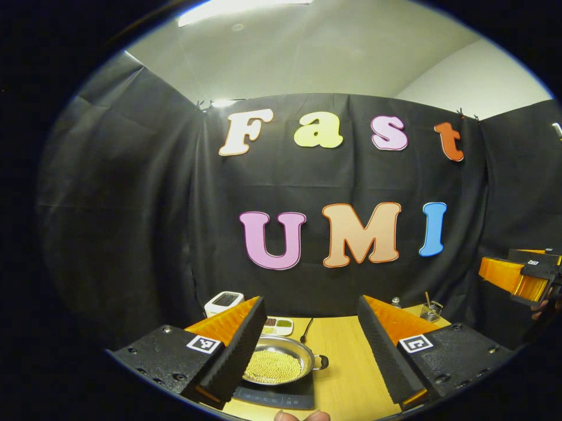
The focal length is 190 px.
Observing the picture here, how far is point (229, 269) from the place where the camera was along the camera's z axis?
2.809 feet

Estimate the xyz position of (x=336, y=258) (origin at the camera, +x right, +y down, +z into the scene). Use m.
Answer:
(0.233, 0.231, 0.744)

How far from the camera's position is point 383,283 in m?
0.719

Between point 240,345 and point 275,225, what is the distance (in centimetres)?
73.1

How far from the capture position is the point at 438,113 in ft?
2.115

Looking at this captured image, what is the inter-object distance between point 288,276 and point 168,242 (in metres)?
0.596

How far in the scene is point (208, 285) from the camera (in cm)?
87.2

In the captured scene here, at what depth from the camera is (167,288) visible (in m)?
0.711

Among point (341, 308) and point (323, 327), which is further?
point (341, 308)

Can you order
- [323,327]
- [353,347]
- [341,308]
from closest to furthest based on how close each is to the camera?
[353,347] → [323,327] → [341,308]

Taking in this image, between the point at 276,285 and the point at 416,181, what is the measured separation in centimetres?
84.6

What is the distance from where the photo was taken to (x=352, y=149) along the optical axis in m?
0.741

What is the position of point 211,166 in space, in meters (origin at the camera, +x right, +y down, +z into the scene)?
(-0.368, -0.258, 0.907)

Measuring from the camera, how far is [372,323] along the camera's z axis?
0.088m

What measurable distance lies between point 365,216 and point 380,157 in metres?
0.314

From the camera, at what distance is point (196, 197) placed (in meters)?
0.900

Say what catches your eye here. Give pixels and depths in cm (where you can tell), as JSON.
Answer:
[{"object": "white toaster", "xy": [223, 302], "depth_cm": 67.9}, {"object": "steel pot", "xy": [278, 366]}, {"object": "black induction cooktop", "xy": [280, 400]}, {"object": "small compartment tray", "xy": [277, 323], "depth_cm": 71.1}, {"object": "glass jar", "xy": [432, 310]}, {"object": "dark cable", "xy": [303, 336]}]

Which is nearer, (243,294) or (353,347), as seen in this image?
(353,347)
